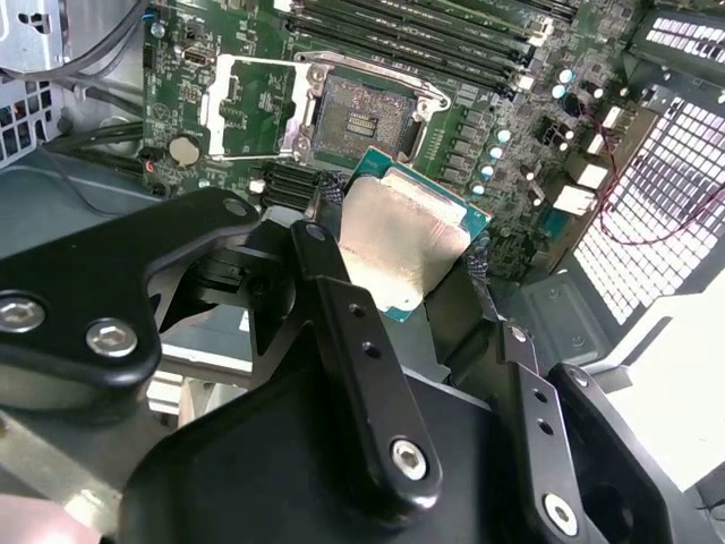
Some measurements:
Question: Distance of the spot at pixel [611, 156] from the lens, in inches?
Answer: About 11.5 in.

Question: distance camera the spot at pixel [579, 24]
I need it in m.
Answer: About 0.263 m.

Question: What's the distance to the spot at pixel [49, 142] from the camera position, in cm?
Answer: About 30.8 cm.

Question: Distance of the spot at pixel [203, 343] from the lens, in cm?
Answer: About 22.2 cm.

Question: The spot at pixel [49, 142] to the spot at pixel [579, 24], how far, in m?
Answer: About 0.353 m.

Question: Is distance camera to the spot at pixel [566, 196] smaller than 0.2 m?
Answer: No.

